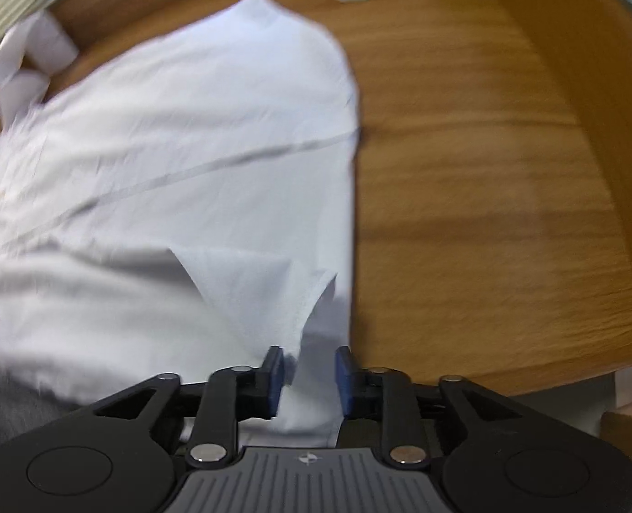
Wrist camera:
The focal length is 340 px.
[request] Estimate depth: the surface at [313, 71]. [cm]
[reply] Relative to the camera, the surface at [313, 71] sits at a depth of 26.5 cm.
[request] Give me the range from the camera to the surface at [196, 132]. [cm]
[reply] Looking through the camera, the surface at [196, 132] is about 26.9 cm away.
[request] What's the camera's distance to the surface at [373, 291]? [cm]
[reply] The depth of the surface at [373, 291] is 19.9 cm.
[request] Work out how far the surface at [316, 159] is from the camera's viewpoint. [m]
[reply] The surface at [316, 159] appears at a camera distance of 0.237 m.
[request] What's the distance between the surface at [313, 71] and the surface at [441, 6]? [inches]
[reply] Measured in 3D, the distance from the surface at [313, 71] to the surface at [441, 6] is 7.2 in.
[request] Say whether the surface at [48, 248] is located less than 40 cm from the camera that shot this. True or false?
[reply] True.
